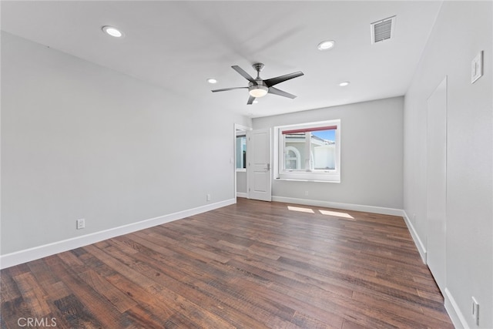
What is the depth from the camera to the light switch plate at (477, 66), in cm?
110.8
